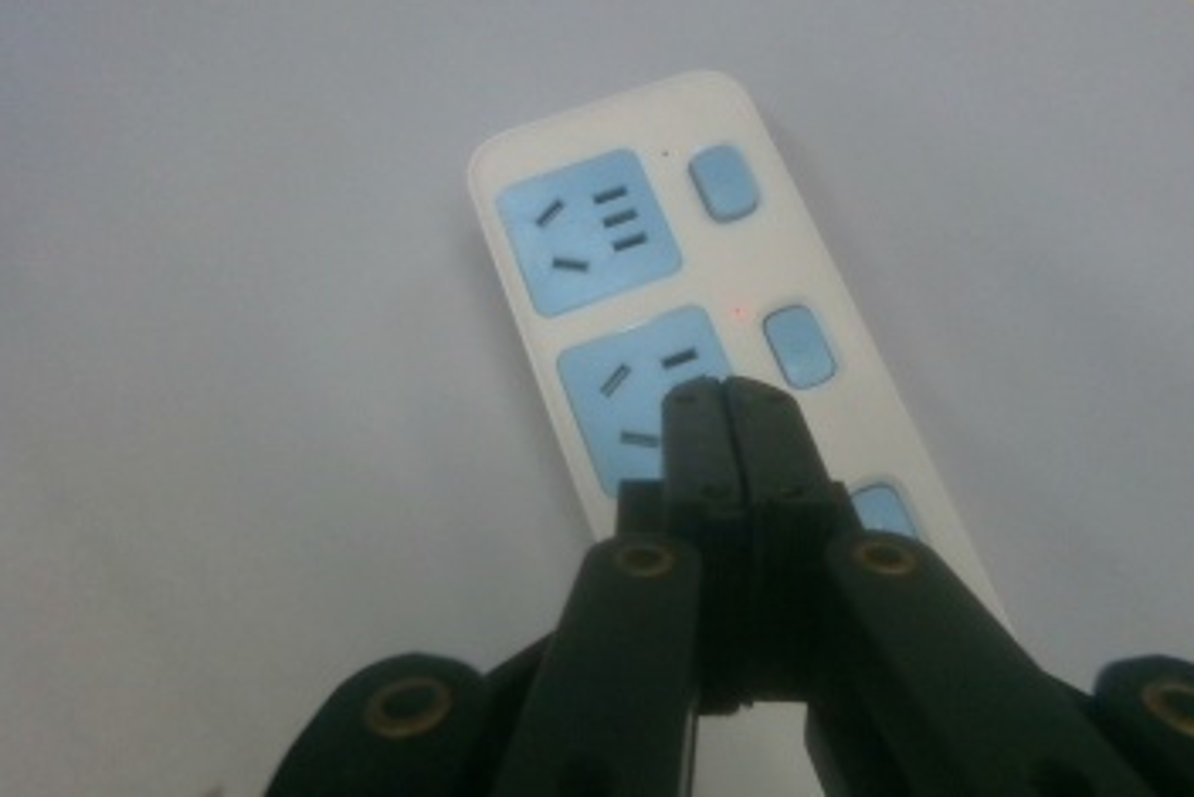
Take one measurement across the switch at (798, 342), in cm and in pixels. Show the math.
True size ≈ 1.9 cm
Edges: (781, 308), (819, 384)
Size in the image = √((819 − 781)² + (384 − 308)²) = 85 px
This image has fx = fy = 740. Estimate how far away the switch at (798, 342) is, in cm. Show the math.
Distance = focal length × true size ÷ size in the image = 740 × 1.9 ÷ 85 = 16.5 cm
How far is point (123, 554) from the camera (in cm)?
17.5
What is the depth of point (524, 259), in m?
0.164
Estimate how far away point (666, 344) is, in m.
0.159
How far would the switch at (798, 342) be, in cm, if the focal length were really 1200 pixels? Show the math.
Distance = focal length × true size ÷ size in the image = 1200 × 1.9 ÷ 85 = 26.8 cm
